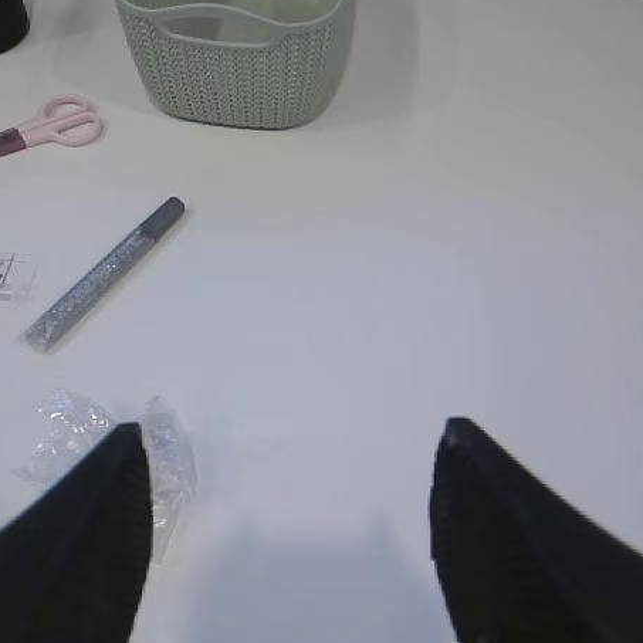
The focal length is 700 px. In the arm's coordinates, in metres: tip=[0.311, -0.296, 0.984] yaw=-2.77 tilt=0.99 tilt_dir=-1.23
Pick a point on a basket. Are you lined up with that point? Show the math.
Basket: pixel (233, 43)
Going straight down, the gripper lands at: (255, 620)
Gap right in the image ≈ -0.018 m
Gap up in the image ≈ 0.322 m
Image right, in the arm's axes = (cos(yaw), sin(yaw)) = (cos(-2.77), sin(-2.77)) = (-0.932, -0.363)
Image up, in the arm's axes = (-sin(yaw), cos(yaw)) = (0.363, -0.932)
Move = gap right * image right + gap up * image up = -0.018 * (-0.932, -0.363) + 0.322 * (0.363, -0.932) = (0.134, -0.294) m
Target = tip + move = (0.311, -0.296) + (0.134, -0.294) = (0.445, -0.590) m
Length of the move = sqrt(0.134^2 + (-0.294)^2) = 0.323 m
Lined up (within 0.02 m)? 0.323 >= 0.02, so no
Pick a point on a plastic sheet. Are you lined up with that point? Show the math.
Plastic sheet: pixel (172, 463)
Going straight down, the gripper lands at: (255, 620)
Gap right in the image ≈ -0.042 m
Gap up in the image ≈ 0.072 m
Image right, in the arm's axes = (cos(yaw), sin(yaw)) = (cos(-2.77), sin(-2.77)) = (-0.932, -0.363)
Image up, in the arm's axes = (-sin(yaw), cos(yaw)) = (0.363, -0.932)
Move = gap right * image right + gap up * image up = -0.042 * (-0.932, -0.363) + 0.072 * (0.363, -0.932) = (0.065, -0.052) m
Target = tip + move = (0.311, -0.296) + (0.065, -0.052) = (0.376, -0.348) m
Length of the move = sqrt(0.065^2 + (-0.052)^2) = 0.083 m
Lined up (within 0.02 m)? 0.083 >= 0.02, so no
